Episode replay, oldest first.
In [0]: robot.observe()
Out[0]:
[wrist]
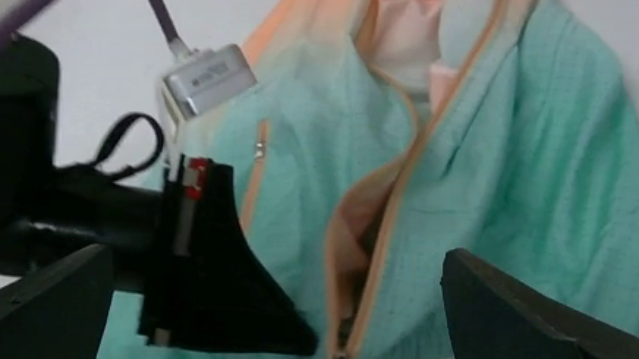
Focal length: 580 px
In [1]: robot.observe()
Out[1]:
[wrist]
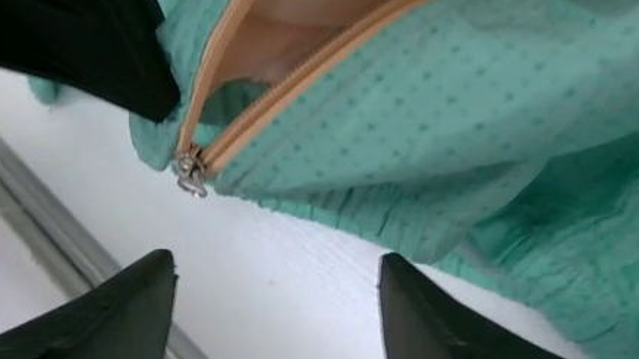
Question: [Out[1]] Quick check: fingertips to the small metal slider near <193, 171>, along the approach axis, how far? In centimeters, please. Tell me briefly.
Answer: Approximately 3.5 cm.

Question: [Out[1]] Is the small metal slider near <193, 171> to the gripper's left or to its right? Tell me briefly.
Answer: left

